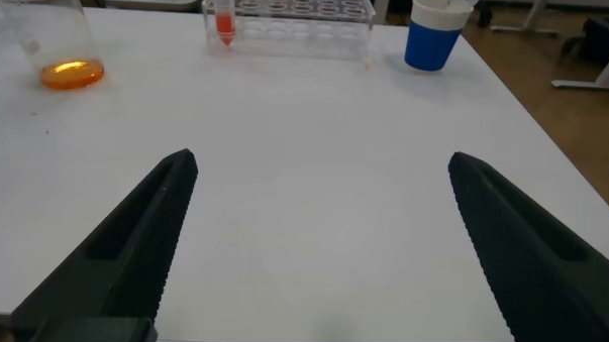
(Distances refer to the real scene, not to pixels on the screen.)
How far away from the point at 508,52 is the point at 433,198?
8.790 ft

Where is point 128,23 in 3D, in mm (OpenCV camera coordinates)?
(-312, -262, 575)

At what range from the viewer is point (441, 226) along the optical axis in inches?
11.13

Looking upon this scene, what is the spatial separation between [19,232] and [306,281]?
0.230 m

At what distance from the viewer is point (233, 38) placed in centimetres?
49.6

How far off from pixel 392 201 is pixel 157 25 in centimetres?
52.3

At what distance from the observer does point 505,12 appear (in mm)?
3112

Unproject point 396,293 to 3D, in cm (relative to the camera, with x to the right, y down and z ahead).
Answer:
(6.7, 8.9, 23.7)

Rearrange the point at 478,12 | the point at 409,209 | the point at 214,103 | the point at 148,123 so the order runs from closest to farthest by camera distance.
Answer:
the point at 409,209 < the point at 148,123 < the point at 214,103 < the point at 478,12

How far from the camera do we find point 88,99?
394mm

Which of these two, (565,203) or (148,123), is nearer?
(565,203)

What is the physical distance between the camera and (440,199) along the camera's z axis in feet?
1.001

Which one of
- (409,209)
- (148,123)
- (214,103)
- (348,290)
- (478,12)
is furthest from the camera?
(478,12)

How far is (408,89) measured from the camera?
17.83 inches

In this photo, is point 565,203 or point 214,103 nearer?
point 565,203

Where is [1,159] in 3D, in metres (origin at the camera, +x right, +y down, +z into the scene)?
(-0.294, -0.011, 0.310)

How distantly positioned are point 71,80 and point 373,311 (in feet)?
1.427

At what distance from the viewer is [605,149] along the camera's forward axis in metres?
1.621

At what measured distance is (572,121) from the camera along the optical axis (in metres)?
1.791

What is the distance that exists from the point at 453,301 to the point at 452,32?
1.156 feet

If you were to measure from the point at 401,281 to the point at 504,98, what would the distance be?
1.094 ft

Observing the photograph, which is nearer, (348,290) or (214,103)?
(348,290)

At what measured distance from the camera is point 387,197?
0.996 ft
